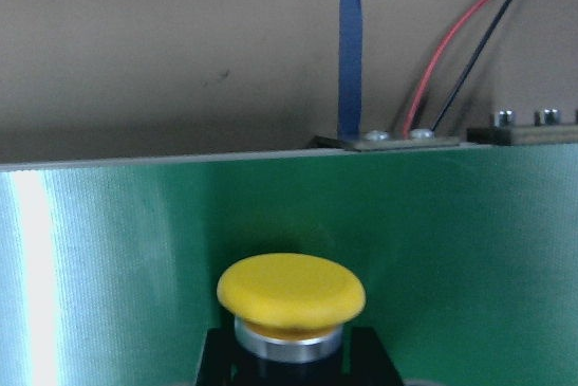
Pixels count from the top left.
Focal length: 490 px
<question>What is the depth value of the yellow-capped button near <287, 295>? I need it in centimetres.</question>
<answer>13.7</answer>
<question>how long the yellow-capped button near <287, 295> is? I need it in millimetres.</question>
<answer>42</answer>
